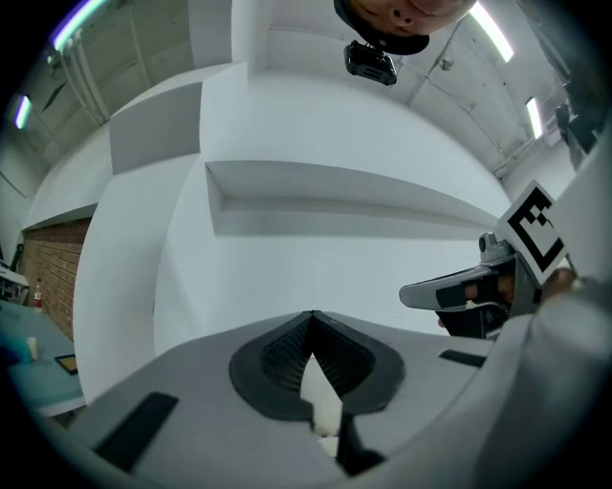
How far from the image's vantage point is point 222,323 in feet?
1.048

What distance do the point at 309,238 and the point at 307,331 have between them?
0.362m

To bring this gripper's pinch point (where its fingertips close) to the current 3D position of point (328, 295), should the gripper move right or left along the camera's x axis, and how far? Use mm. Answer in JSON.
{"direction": "right", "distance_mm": 49}

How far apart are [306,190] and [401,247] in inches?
16.40

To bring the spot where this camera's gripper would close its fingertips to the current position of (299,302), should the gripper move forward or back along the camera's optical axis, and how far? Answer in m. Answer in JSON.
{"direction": "forward", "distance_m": 0.268}

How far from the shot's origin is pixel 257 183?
406mm

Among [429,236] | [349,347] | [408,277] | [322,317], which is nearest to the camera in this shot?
[349,347]

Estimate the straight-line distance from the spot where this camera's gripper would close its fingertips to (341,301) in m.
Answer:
0.322

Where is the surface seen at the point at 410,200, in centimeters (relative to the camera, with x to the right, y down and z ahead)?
(42.4, -18.3, 51.2)

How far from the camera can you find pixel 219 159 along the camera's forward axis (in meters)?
0.309

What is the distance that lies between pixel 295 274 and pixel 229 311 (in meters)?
0.208

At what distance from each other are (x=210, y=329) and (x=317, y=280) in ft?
1.076

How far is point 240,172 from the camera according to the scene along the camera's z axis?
355mm

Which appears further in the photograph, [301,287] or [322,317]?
[301,287]

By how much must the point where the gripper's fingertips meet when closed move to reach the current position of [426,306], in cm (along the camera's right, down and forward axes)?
(11.8, 1.3, 1.1)

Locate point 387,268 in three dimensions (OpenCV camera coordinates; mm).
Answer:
(276, 87, 462)

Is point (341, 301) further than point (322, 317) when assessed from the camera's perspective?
Yes

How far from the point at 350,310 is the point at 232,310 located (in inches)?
12.93

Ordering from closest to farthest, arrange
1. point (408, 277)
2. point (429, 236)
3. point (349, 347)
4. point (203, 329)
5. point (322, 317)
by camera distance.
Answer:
1. point (349, 347)
2. point (322, 317)
3. point (203, 329)
4. point (408, 277)
5. point (429, 236)

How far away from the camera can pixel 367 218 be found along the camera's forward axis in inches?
20.51

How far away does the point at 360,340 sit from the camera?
0.066 metres

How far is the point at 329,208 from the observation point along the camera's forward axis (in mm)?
503

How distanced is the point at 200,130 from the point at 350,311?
637 millimetres

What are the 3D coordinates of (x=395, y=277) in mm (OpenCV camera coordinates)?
(306, 118, 456)

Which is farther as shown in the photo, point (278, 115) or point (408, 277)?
point (408, 277)

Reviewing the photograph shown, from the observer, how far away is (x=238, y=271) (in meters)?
0.376

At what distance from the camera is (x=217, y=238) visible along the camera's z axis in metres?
0.396
